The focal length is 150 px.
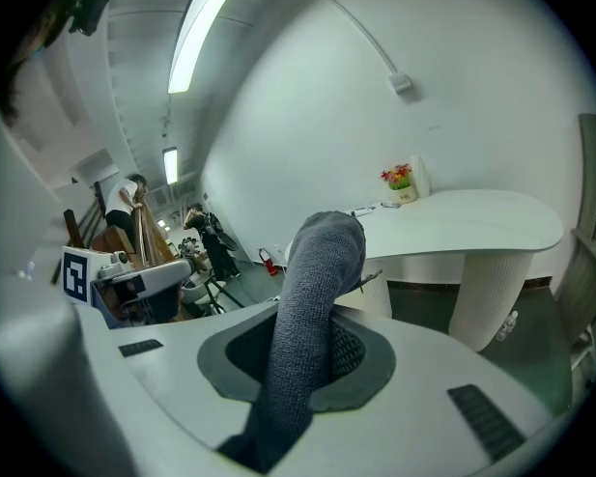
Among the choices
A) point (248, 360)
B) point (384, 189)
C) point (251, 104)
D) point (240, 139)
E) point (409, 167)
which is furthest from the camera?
point (240, 139)

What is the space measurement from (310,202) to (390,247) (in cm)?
87.8

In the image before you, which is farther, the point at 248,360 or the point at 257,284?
the point at 257,284

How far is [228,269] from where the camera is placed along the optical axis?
2918 mm

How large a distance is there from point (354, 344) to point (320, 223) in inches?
3.40

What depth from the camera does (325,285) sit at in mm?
84

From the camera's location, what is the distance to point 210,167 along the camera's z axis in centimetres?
217.2

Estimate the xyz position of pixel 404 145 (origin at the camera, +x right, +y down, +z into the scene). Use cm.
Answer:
(55.4, -48.1, 57.6)

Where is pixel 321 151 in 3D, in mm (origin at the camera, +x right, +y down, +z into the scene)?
(159, -599, 901)

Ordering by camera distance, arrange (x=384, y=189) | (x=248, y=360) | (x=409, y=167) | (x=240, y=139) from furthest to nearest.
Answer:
(x=240, y=139) → (x=384, y=189) → (x=409, y=167) → (x=248, y=360)

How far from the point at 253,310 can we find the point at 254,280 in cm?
254.6

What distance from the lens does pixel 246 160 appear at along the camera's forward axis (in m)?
1.468

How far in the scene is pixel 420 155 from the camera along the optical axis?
1.806 ft

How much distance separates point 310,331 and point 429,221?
1.973 ft

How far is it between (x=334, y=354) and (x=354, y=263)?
0.213ft

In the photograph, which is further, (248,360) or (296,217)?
(296,217)

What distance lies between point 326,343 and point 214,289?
6.000ft

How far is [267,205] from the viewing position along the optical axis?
5.414ft

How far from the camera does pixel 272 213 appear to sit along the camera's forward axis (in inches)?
65.62

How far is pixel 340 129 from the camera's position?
0.742 m

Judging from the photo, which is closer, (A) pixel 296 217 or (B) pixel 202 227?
(A) pixel 296 217

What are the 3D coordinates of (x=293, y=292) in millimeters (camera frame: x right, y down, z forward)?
(-3, 32, 85)

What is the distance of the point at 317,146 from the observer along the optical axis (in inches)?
35.36
